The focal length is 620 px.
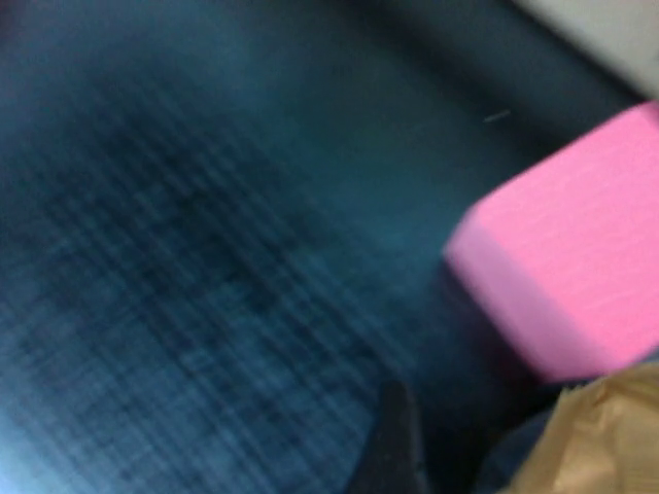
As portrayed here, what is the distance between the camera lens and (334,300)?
0.521ft

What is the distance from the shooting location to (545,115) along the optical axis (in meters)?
0.168

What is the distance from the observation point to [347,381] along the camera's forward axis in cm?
15.5

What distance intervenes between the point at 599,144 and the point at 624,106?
44mm

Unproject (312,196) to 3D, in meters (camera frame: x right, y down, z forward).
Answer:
(-0.004, -0.017, 0.164)

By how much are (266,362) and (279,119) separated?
0.214ft

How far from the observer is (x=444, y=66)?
17.1 cm

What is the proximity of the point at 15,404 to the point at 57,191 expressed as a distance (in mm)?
55

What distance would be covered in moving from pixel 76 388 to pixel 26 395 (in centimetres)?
1.3

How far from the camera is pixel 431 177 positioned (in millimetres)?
165

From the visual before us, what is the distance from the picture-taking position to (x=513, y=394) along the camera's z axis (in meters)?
0.155

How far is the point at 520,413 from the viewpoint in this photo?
154 mm

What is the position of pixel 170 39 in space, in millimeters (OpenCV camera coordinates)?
(-43, -61, 174)

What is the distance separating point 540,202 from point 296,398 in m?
0.073

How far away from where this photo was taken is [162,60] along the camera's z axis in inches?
6.80

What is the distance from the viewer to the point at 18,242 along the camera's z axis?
0.162 metres

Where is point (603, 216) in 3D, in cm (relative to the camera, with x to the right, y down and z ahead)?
(5.7, -0.9, 13.0)

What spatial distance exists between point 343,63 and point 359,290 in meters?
0.063
